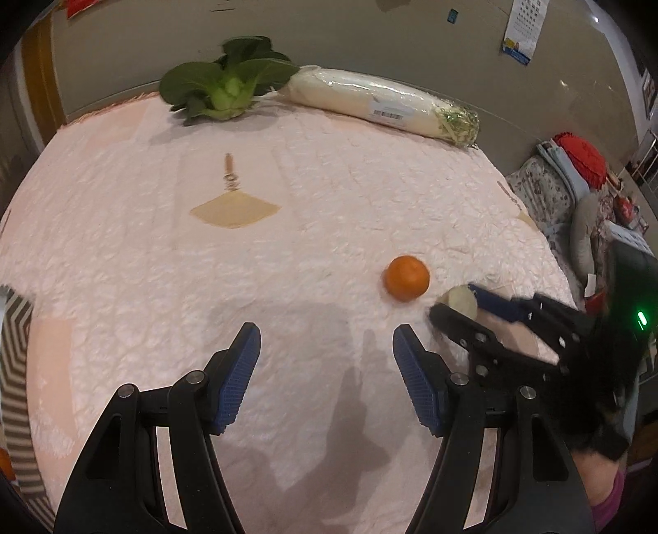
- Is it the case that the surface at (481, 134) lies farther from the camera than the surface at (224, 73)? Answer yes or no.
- Yes
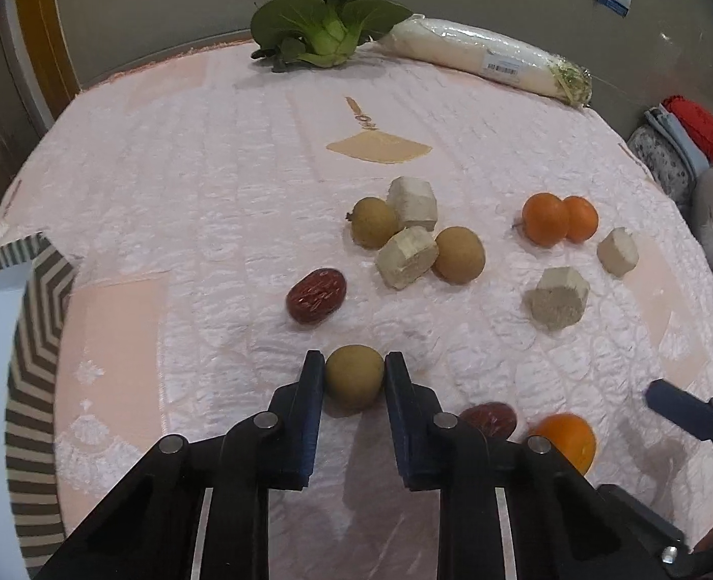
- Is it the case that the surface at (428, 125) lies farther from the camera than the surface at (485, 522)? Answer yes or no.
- Yes
